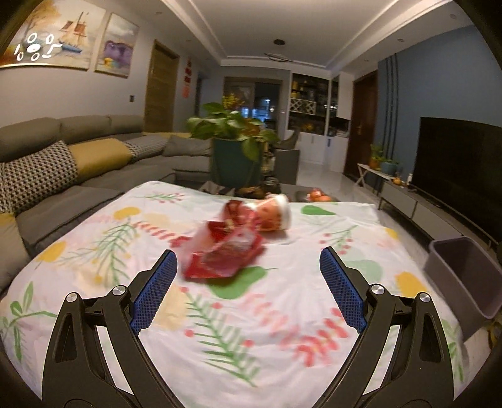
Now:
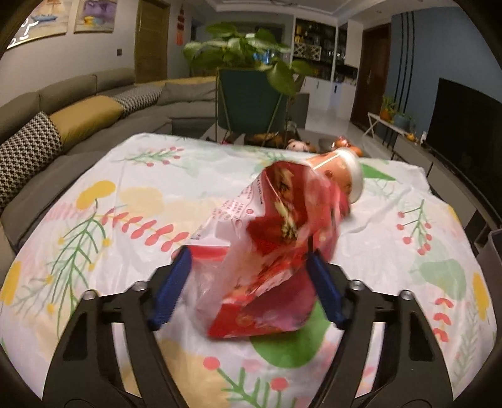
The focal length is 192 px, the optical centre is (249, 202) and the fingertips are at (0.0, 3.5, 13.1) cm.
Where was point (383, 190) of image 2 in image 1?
[320, 221]
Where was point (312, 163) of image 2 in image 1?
[255, 203]
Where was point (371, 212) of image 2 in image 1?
[303, 234]
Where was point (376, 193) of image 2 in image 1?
[313, 223]
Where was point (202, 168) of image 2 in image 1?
[194, 207]
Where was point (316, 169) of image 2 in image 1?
[256, 207]
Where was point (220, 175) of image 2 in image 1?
[205, 212]
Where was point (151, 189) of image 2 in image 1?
[163, 215]
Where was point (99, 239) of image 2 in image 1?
[132, 234]
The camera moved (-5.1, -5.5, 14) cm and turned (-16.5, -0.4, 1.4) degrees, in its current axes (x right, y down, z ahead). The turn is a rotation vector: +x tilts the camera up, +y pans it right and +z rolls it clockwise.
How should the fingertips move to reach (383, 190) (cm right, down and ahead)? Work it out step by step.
Same point in image 1: (320, 221)
Lens distortion: too large to triangulate
Estimated depth: about 23.2 cm
Right of the camera: about 19.8 cm
Down from the camera: about -1.7 cm
From the fingertips = (right, down, depth) - fingertips = (19.8, -1.7, 23.2) - (0.0, 3.5, 13.1) = (19.8, -5.2, 10.1) cm
Between the fingers? no
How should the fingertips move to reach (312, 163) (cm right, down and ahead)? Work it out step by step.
Same point in image 1: (255, 203)
Lens distortion: small
Corrected for the turn = (255, 203) rotated by (16.5, 0.4, -1.4) degrees = (256, 146)
Parallax in x = 256 - 312 = -56 px
Pixels from centre = 256 - 249 = 7 px
Depth = (focal length * move right - pixels from centre * move ahead) / parallax = (192 * (-5.1) - 7 * 14) / (-56) = (-979.2 - 98) / (-56) = -1077.2 / (-56) = 19.2 cm
Right of the camera: about 6.6 cm
Down from the camera: about -4.2 cm
From the fingertips = (right, down, depth) - fingertips = (6.6, -4.2, 19.2) - (0.0, 3.5, 13.1) = (6.6, -7.7, 6.1) cm
Between the fingers? no
